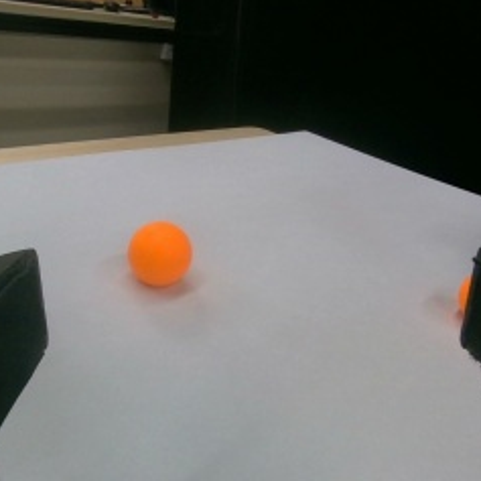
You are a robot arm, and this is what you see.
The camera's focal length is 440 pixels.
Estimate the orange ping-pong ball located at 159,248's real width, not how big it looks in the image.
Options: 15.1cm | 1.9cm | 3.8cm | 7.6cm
3.8cm
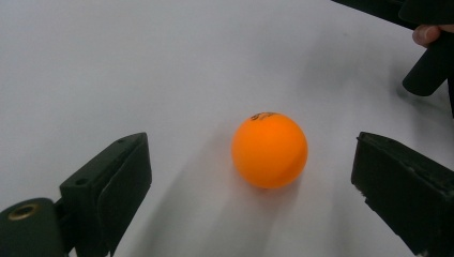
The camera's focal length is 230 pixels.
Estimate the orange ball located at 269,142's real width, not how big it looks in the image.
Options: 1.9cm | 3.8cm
3.8cm
